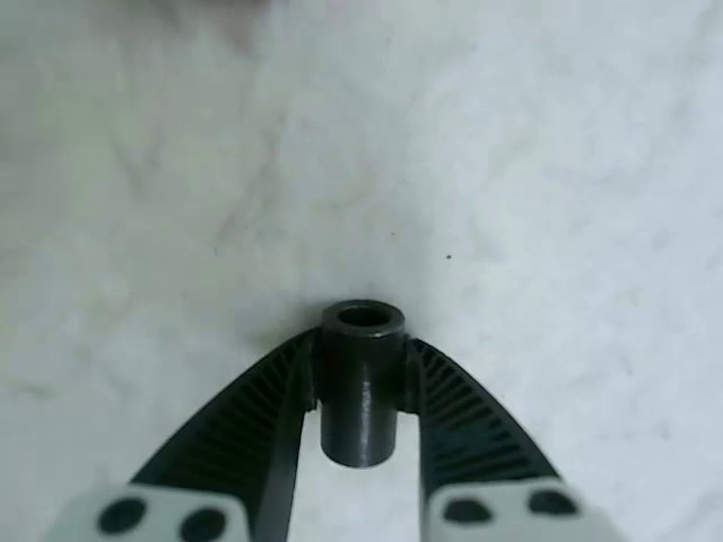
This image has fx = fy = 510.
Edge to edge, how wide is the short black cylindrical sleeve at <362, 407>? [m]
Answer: 0.019 m.
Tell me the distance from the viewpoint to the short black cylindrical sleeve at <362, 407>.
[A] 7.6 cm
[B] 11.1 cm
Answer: B
